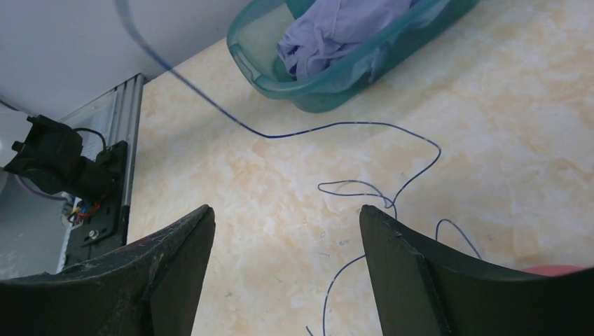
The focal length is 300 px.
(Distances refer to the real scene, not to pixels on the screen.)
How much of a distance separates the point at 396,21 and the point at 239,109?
0.894ft

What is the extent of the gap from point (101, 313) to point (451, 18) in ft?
1.547

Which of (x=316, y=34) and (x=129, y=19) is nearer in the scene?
(x=316, y=34)

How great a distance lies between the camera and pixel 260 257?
0.351m

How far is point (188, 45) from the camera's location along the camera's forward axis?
676 millimetres

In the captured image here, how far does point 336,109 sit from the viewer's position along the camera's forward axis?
1.358 ft

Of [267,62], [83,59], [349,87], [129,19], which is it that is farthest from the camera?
[83,59]

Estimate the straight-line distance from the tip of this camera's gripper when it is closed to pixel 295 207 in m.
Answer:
0.218

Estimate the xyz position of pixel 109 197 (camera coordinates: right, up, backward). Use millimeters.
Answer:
(-314, -46, -502)

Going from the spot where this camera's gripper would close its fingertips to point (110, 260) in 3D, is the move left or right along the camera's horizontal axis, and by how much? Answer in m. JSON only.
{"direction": "left", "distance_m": 0.048}

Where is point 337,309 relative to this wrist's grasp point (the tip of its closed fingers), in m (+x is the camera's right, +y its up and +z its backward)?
(0.043, -0.114, -0.142)

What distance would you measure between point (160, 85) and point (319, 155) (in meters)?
0.439

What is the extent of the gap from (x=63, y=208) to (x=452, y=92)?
2.165 feet

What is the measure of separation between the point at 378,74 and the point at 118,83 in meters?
0.620

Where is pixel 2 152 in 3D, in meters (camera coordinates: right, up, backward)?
(-0.371, 0.022, -0.377)

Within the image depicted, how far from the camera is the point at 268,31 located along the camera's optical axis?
1.642 ft

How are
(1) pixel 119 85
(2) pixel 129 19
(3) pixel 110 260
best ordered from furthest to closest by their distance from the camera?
(1) pixel 119 85, (2) pixel 129 19, (3) pixel 110 260

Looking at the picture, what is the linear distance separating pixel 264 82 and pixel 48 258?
0.468 metres

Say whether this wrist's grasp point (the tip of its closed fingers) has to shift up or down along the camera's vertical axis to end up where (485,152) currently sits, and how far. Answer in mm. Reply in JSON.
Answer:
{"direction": "up", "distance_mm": 39}

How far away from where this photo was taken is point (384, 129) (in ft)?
1.210

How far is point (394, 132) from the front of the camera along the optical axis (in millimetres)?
361

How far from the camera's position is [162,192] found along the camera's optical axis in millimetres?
474

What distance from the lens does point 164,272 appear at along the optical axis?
90mm

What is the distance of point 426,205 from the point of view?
1.002ft

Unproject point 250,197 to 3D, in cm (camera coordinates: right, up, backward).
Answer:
(-6.2, -3.6, -40.0)

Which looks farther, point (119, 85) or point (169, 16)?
point (119, 85)
